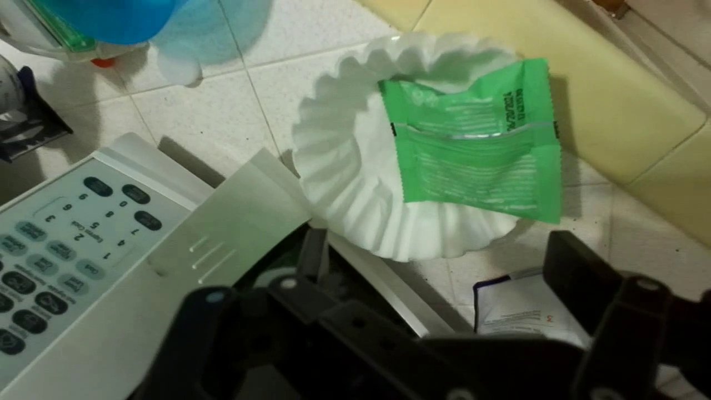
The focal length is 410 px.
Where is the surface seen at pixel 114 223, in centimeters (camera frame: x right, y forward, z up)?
(-15.2, 25.4, -1.4)

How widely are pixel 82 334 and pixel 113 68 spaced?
23.5 cm

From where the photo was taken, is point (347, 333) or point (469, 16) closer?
point (347, 333)

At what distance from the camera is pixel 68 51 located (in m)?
0.26

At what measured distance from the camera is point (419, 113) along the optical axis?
0.709 ft

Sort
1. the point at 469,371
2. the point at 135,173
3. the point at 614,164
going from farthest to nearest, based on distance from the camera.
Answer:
the point at 135,173 > the point at 614,164 > the point at 469,371

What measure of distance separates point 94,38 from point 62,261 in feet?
0.46

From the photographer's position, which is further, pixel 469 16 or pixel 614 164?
pixel 614 164

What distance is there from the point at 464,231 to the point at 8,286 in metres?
0.24

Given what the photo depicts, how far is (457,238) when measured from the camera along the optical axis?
0.784ft

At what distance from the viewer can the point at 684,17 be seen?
0.66 metres

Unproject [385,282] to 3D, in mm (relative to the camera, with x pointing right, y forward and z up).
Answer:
(19, 287, -57)

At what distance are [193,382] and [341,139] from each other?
19.4 cm

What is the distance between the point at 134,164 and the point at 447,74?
0.22 metres

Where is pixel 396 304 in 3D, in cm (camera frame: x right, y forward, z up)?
(2.7, 28.7, -7.2)

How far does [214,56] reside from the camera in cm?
27.4

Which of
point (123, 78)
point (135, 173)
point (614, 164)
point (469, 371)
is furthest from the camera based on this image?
point (123, 78)

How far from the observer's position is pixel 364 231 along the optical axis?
0.847ft

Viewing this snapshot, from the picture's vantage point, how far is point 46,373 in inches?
5.15

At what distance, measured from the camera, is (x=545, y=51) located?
0.702 ft

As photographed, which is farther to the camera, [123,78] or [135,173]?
[123,78]

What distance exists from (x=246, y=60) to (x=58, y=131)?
19.9 centimetres

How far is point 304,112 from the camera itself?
22.5 cm
